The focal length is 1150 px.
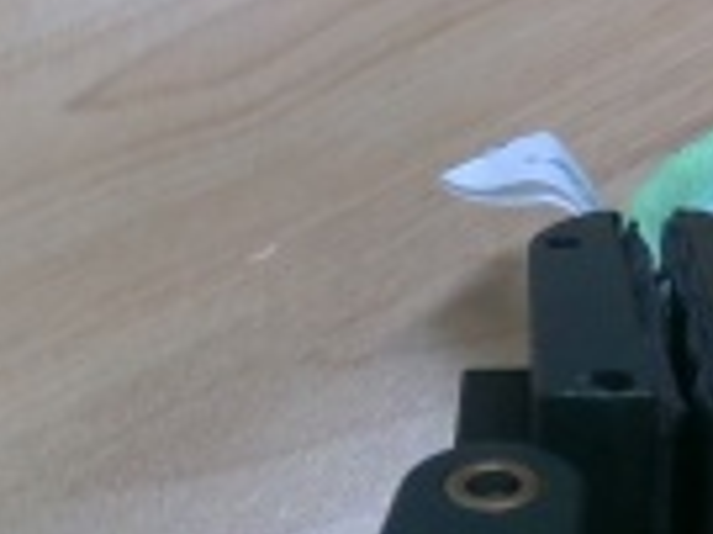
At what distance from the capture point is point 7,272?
0.543 feet

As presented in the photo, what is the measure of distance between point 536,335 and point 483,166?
0.080m

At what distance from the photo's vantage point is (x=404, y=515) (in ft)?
0.246

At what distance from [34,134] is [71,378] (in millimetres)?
40

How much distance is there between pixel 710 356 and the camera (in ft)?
0.292

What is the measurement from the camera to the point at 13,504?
14.9cm

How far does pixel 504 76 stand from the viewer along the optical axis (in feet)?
0.587

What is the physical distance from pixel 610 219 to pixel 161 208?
0.234 ft

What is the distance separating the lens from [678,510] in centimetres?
8.9

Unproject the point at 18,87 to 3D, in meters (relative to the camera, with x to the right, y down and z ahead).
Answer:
(-0.048, -0.026, 0.182)

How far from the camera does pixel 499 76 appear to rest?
17.9 cm

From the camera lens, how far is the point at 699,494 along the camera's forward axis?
85 mm

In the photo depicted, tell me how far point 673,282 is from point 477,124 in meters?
0.070

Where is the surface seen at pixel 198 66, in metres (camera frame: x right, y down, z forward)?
(-0.023, -0.030, 0.182)

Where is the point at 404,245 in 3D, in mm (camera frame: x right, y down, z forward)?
(8, -3, 164)

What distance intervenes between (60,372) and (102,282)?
14 mm

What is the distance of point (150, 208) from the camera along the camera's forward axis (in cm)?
17.0
